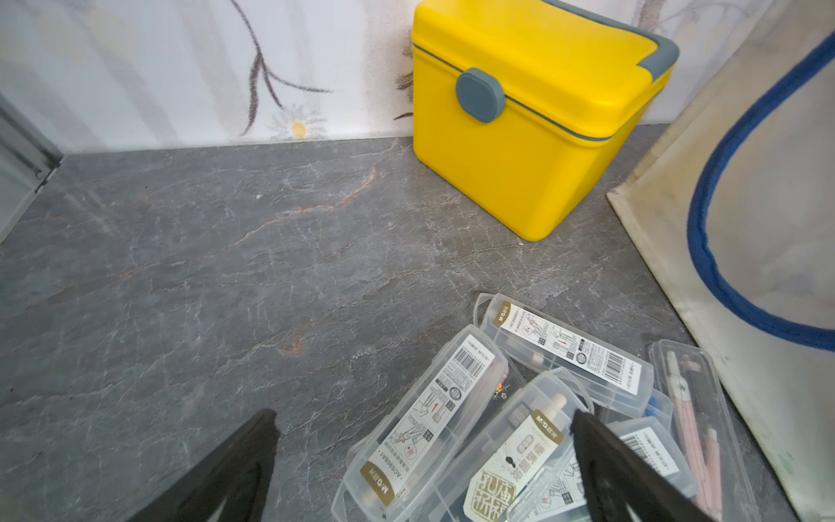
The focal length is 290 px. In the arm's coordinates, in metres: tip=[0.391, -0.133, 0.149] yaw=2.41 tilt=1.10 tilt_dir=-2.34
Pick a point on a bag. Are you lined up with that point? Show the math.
Bag: pixel (768, 181)
Where the gripper would land if lowered vertically: (413, 451)
Gap right in the picture: about 0.240 m
Gap up in the picture: about 0.141 m
Picture right, in the arm's axes = (cos(yaw), sin(yaw)) = (cos(2.41), sin(2.41)) = (-0.744, 0.668)
Picture up, in the arm's axes = (-sin(yaw), cos(yaw)) = (-0.668, -0.744)
Move = gap right * picture right + gap up * picture up = 0.240 * (-0.744, 0.668) + 0.141 * (-0.668, -0.744) = (-0.273, 0.055) m
New position = tip + move = (0.391, -0.133) + (-0.273, 0.055) = (0.118, -0.078) m
Length of the move = sqrt((-0.273)^2 + 0.055^2) = 0.278 m
Lined up (within 0.02 m)? 0.278 >= 0.02, so no
